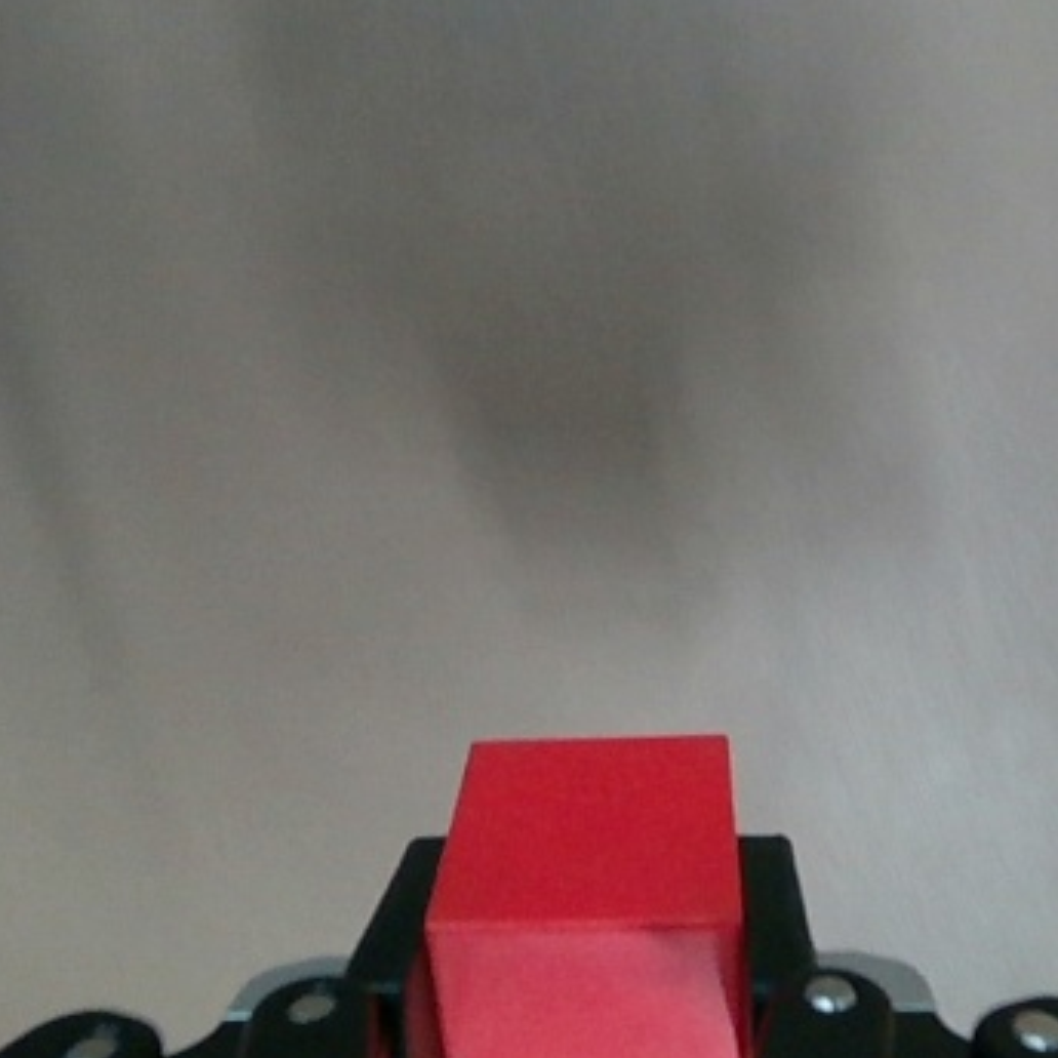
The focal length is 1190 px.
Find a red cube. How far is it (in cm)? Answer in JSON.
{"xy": [585, 930], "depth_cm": 12.6}
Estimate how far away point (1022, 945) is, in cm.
26.3
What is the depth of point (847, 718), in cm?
25.9
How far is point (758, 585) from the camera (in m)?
0.257
